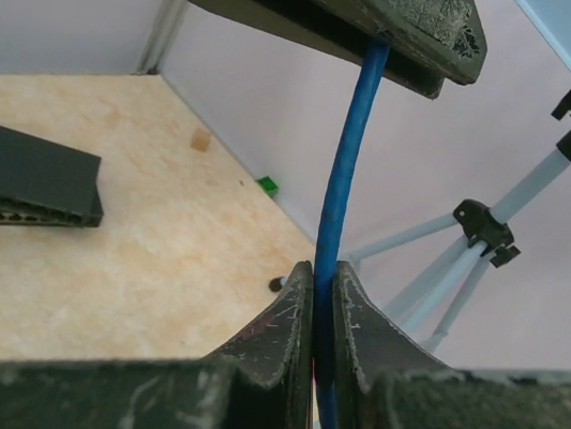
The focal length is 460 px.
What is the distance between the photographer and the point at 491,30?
57.4 centimetres

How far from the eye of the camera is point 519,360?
652 mm

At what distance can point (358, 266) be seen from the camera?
55.9 cm

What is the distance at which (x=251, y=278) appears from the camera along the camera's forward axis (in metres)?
0.652

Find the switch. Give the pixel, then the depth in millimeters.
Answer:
[2, 178], 500 millimeters

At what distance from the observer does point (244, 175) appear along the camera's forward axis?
2.649 ft

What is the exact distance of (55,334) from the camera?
47.2cm

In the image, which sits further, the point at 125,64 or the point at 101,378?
the point at 125,64

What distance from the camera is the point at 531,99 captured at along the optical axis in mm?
566

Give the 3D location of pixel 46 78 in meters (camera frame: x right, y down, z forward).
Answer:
(-0.349, -0.200, 0.720)

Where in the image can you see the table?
(45, 301)

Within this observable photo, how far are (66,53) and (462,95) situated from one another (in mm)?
630

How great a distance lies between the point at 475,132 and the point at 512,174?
3.03 inches

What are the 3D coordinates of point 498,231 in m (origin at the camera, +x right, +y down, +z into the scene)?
(0.196, 0.015, 0.407)

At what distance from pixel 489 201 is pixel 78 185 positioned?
0.525 meters

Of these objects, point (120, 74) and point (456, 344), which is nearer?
point (456, 344)

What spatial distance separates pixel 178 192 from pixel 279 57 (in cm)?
27.8

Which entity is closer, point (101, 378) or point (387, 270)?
point (101, 378)

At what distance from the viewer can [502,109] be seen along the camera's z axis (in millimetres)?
589
